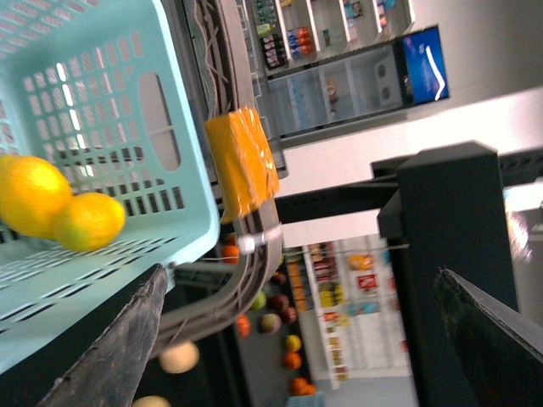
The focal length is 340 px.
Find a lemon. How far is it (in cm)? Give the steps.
Location: (89, 222)
Opposite edges: (69, 250), (109, 197)
Apparent size = √((109 − 69)² + (250 − 197)²) = 66 px
Actual size ≈ 6.2 cm
Distance from the camera = focal length × actual size ÷ apparent size = 340 × 6.2 ÷ 66 = 31.9 cm
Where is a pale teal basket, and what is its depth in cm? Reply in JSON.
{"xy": [127, 51], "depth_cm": 35.3}
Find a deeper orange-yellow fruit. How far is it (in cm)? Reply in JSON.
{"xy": [30, 194], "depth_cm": 30.8}
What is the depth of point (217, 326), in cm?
16.0
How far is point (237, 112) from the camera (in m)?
0.160
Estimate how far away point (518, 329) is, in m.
0.074
